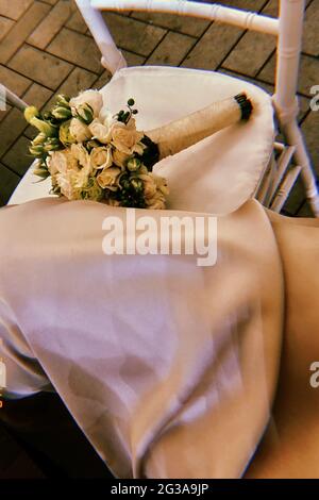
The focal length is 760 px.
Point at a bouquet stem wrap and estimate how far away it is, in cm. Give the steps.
Position in the image: (200, 125)
Endpoints: (156, 144), (250, 101)
Apparent size = sqrt((250 - 156)^2 + (144 - 101)^2) = 103 px
Actual size: about 16.1 cm
Depth = focal length * actual size / apparent size = 760 * 16.1 / 103 = 118.8 cm
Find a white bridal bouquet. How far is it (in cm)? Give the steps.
Position in the image: (116, 147)
Endpoints: (33, 155), (248, 117)
Apparent size = sqrt((248 - 33)^2 + (155 - 117)^2) = 218 px
Actual size: about 31.9 cm
Depth = focal length * actual size / apparent size = 760 * 31.9 / 218 = 111.2 cm
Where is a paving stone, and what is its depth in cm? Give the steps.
Position in the image: (174, 22)
Endpoints: (132, 14), (205, 29)
Apparent size = sqrt((205 - 132)^2 + (29 - 14)^2) = 75 px
Actual size: about 19.3 cm
Depth = focal length * actual size / apparent size = 760 * 19.3 / 75 = 195.6 cm
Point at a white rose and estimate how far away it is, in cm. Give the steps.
Position in the image: (126, 136)
Endpoints: (116, 121), (136, 151)
Apparent size = sqrt((136 - 116)^2 + (151 - 121)^2) = 36 px
Actual size: about 5.2 cm
Depth = focal length * actual size / apparent size = 760 * 5.2 / 36 = 109.8 cm
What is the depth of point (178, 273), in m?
0.894
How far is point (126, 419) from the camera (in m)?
0.948
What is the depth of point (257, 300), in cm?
89.3
